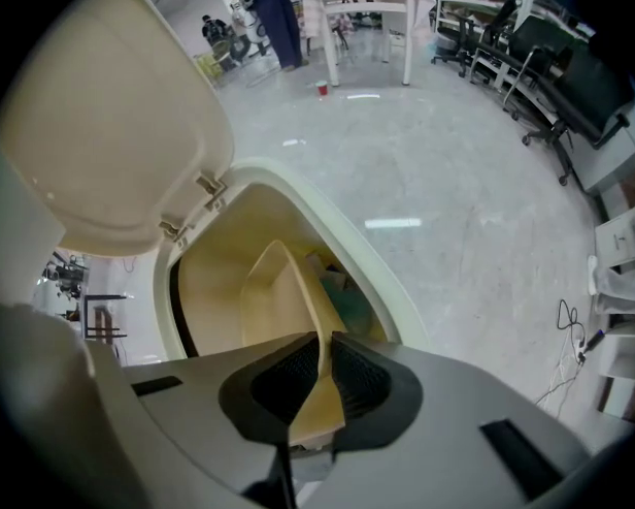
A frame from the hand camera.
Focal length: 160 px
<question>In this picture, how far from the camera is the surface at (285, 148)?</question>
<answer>approx. 673 mm</answer>
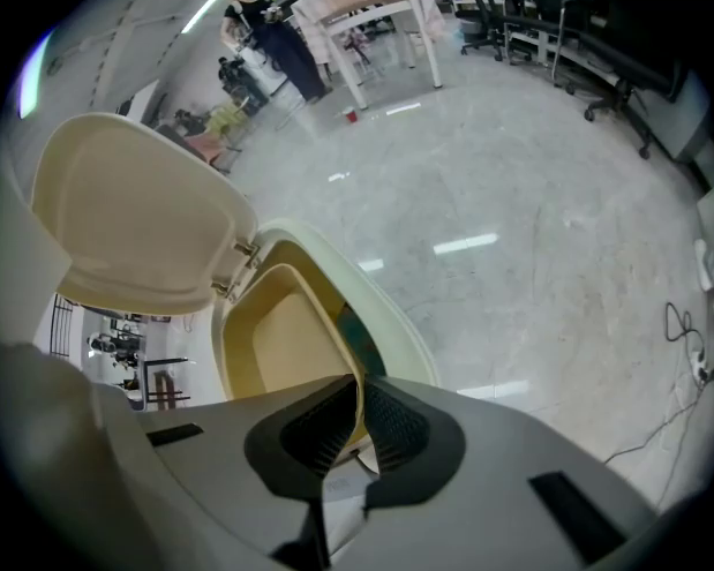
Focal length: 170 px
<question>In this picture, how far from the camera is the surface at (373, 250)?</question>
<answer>approx. 564 mm</answer>
